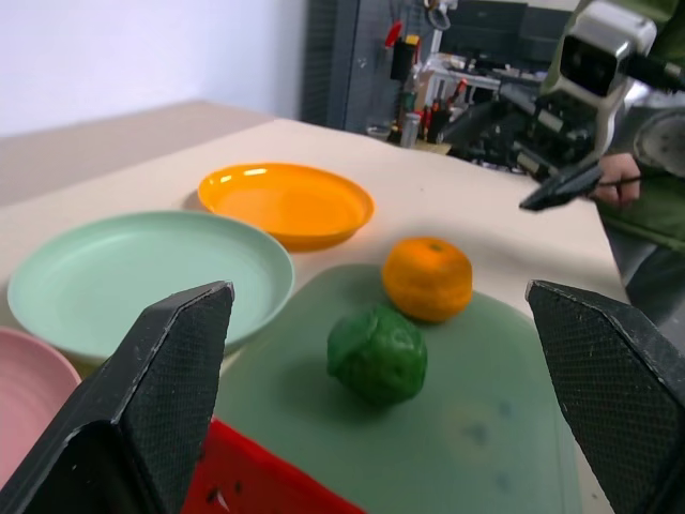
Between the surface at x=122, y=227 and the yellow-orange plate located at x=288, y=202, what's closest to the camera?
The surface at x=122, y=227 is closer to the camera.
